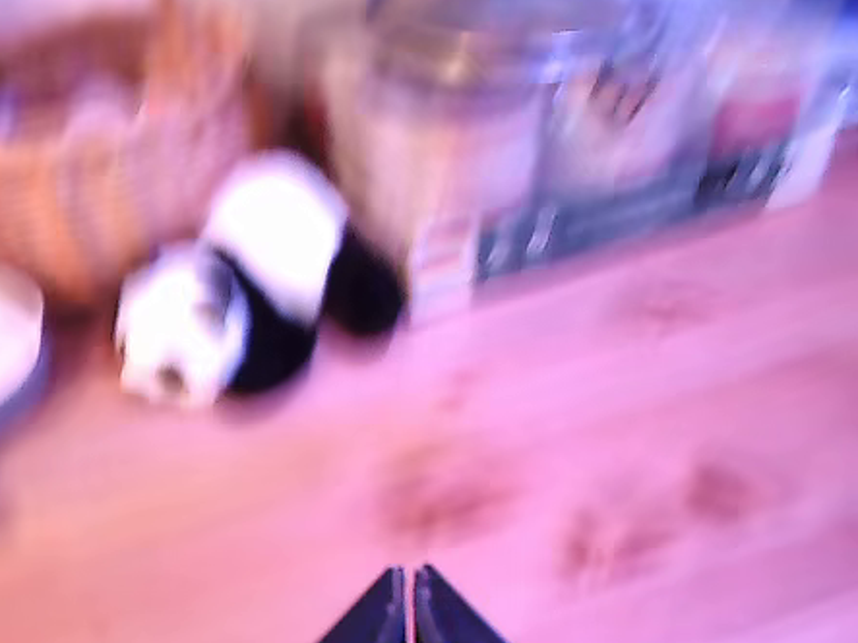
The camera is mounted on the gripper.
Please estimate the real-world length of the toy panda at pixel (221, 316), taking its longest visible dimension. My estimate is 145 mm.
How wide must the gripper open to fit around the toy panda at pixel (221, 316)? Something like 102 mm.
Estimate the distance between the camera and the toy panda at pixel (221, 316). It's about 447 mm away.
